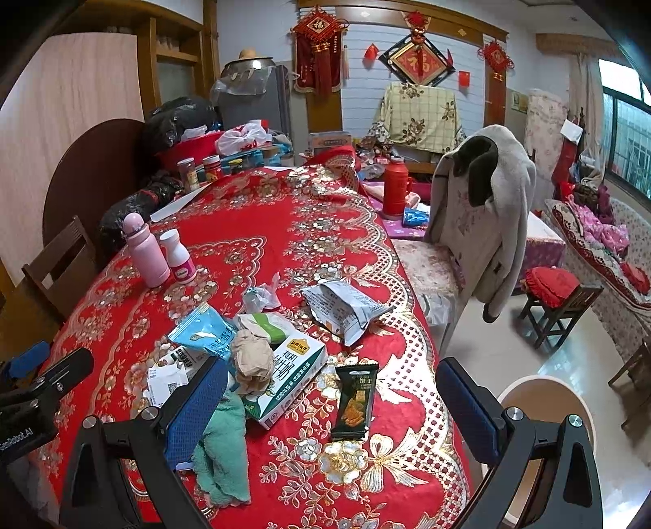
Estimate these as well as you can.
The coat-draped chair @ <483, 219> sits 64.7 centimetres from the camera.
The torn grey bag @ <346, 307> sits 35.3 centimetres from the camera.
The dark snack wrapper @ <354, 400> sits 24.9 centimetres from the camera.
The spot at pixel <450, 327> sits 90.0 centimetres from the camera.
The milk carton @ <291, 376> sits 26.3 centimetres from the camera.
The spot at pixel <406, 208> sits 126.0 centimetres from the camera.
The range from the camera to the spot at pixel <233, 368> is 25.8 centimetres.
